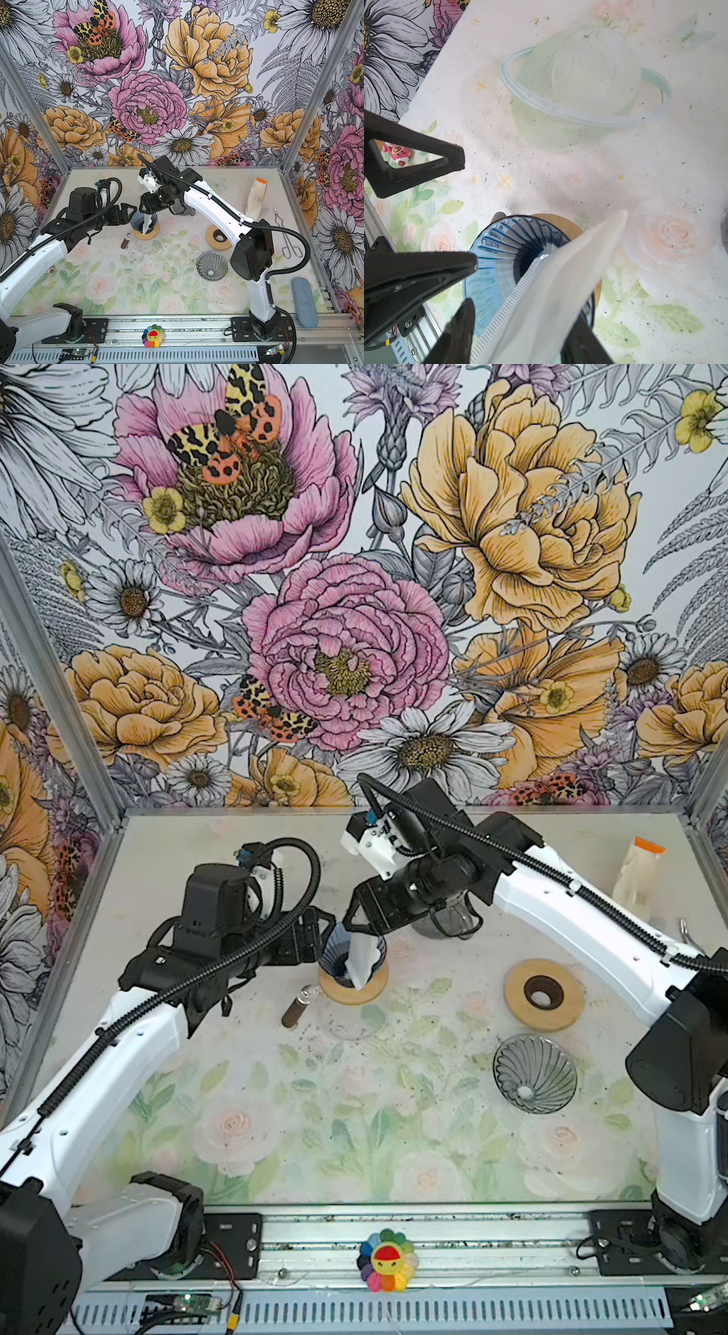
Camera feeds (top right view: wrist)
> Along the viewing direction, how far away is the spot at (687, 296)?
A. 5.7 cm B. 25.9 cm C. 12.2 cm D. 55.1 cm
B. 25.9 cm
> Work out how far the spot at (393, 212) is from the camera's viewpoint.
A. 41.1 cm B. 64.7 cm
A. 41.1 cm
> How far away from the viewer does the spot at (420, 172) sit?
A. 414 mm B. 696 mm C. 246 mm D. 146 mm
D. 146 mm
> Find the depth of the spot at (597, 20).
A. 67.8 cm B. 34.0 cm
B. 34.0 cm
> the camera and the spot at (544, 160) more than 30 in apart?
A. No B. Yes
A. No
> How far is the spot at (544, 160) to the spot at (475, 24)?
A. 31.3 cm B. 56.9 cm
A. 31.3 cm
